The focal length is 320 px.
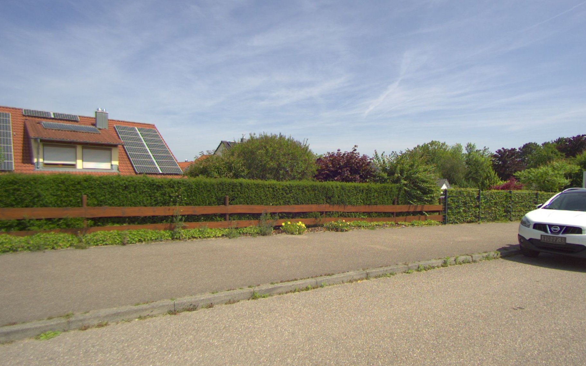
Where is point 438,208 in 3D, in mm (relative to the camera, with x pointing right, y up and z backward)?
(5560, -919, -11969)

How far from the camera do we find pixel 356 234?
8351 millimetres

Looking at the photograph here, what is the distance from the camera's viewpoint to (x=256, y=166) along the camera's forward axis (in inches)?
390

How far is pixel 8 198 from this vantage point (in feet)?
19.5

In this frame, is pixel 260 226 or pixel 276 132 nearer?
pixel 260 226

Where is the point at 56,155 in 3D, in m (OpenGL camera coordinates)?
(-13.13, 1.48, -18.05)

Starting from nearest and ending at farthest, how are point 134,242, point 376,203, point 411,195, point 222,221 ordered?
point 134,242 < point 222,221 < point 376,203 < point 411,195

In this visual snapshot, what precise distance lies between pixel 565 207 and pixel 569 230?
63.3 inches

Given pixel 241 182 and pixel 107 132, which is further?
pixel 107 132

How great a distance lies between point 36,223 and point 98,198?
42.4 inches

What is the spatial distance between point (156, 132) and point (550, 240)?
1001 inches

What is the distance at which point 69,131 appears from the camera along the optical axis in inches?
759

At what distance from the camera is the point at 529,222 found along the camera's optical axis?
6875mm

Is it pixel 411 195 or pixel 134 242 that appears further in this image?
pixel 411 195

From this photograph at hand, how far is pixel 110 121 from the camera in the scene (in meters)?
24.4

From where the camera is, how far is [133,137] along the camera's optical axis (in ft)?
76.8

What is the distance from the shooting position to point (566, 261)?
672 centimetres

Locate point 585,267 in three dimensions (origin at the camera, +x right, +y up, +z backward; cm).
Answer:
(581, -161, -615)

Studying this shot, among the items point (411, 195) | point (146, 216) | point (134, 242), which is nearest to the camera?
point (134, 242)

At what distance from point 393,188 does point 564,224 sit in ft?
17.3

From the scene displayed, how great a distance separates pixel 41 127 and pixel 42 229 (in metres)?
16.4

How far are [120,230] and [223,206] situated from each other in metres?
2.21

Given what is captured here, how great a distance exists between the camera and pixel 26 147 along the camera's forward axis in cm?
1833
